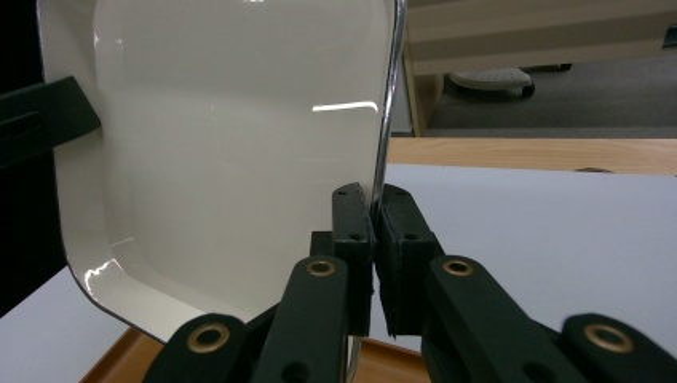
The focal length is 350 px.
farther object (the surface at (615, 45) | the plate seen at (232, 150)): the surface at (615, 45)
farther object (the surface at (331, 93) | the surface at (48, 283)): the surface at (48, 283)
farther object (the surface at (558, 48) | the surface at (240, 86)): the surface at (558, 48)
